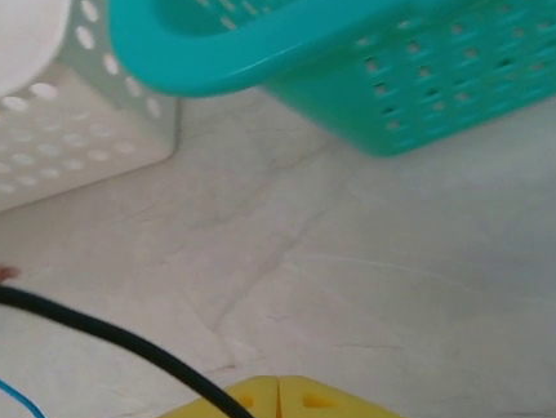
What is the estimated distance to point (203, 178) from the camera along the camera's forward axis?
228 millimetres

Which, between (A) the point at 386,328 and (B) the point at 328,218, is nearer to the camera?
(A) the point at 386,328

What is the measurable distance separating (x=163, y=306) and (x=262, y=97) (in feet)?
0.337

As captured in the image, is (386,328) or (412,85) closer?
(412,85)

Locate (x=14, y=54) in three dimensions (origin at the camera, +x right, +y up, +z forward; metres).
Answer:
(-0.179, 0.105, 0.341)

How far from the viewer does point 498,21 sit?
11.5cm

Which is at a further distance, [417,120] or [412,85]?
[417,120]

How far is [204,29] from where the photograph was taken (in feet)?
0.423

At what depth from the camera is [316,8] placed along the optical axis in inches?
3.56

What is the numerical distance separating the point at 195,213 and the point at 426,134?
10.3 cm

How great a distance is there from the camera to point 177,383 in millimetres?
191

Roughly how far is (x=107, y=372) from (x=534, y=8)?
0.634 feet

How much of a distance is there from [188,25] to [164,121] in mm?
115

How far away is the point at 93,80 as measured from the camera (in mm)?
186

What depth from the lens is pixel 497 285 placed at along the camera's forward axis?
15.9cm

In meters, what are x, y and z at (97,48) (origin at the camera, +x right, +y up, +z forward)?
(-0.069, 0.061, 0.191)

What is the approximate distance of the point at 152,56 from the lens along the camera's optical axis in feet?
0.343

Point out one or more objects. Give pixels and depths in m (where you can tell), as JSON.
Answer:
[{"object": "teal basket", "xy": [250, 56], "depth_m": 0.093}, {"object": "single black cable", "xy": [125, 341]}]
